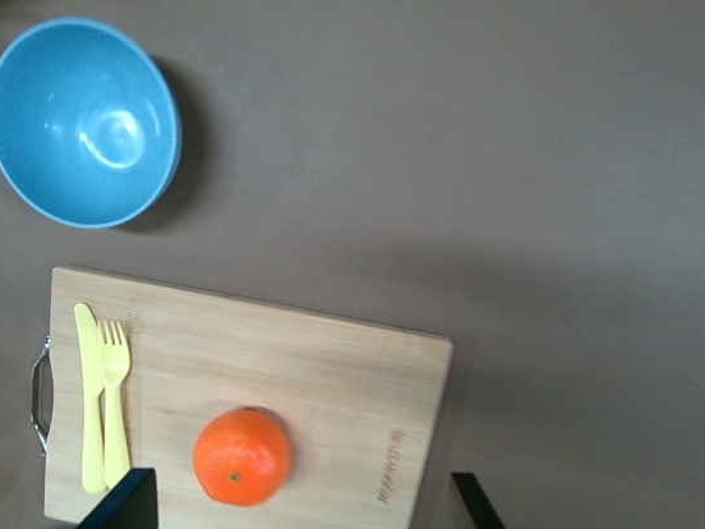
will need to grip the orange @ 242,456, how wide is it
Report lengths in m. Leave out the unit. 0.072
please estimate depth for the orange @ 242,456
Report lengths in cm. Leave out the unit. 37.2
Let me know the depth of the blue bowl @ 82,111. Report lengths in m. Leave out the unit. 0.365
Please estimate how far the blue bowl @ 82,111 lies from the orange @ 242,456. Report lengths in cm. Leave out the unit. 28.3
